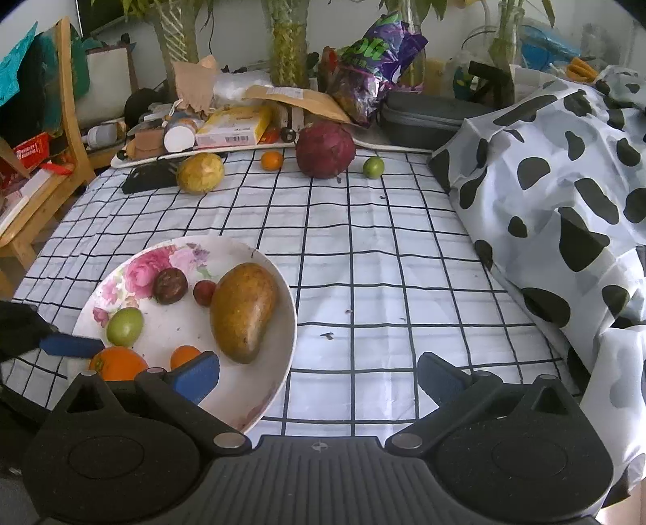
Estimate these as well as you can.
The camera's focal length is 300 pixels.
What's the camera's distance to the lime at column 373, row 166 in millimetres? Estimated at 364 mm.
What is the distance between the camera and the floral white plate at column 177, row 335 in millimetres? I'd say 229 mm.
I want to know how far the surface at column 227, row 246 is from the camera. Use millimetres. 262 mm or so.
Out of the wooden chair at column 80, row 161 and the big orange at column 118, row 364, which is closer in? It looks like the big orange is nearer.
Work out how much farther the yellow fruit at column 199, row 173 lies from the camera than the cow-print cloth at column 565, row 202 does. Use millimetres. 102 mm farther.
